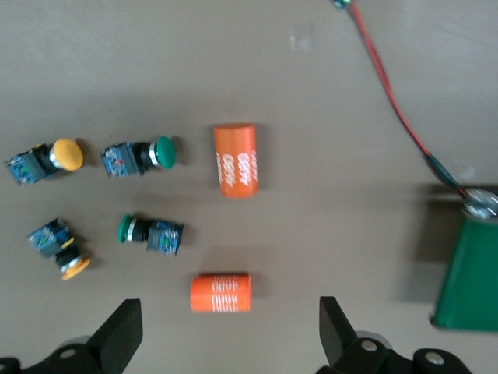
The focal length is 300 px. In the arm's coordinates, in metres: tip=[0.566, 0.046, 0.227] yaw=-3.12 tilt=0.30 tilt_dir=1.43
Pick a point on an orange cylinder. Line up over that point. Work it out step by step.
Orange cylinder: at (234, 138)
Where the gripper would land: (250, 178)
Offset right in the picture ≈ -0.017 m
Offset up in the picture ≈ 0.048 m
Picture right, in the arm's axes = (cos(yaw), sin(yaw)) = (cos(-3.12), sin(-3.12)) = (-1.000, -0.022)
Picture up, in the arm's axes = (-sin(yaw), cos(yaw)) = (0.022, -1.000)
Move = offset right * picture right + offset up * picture up = -0.017 * (-1.000, -0.022) + 0.048 * (0.022, -1.000) = (0.018, -0.048) m
Goal = tip + move = (0.566, 0.046) + (0.018, -0.048) = (0.584, -0.002) m
Length of the move = sqrt(0.018^2 + (-0.048)^2) = 0.051 m
Lined up before moving (within 0.02 m)? 0.051 >= 0.02, so no
